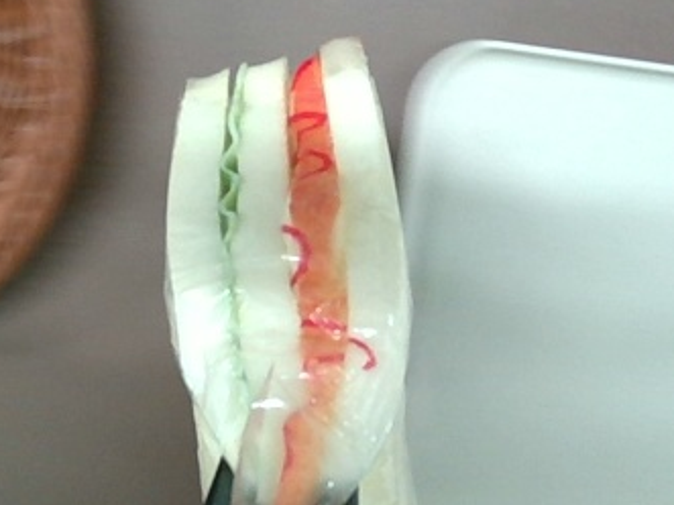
Range to the sandwich at (288,277) (cm)? 15.4 centimetres
Range to the spot at pixel (102,282) (cm)? 41.3 centimetres
Camera-to-spot at pixel (672,106) range (cm)? 36.4 centimetres
Do you think the spot at pixel (180,212) or the spot at pixel (573,286) is closer to the camera? the spot at pixel (180,212)
Does the gap between the lens and the spot at pixel (192,444) exceed 90 centimetres? (yes/no) no
For the log: distance between the spot at pixel (102,282) and the sandwich at (288,277) (cm)? 28.3 centimetres
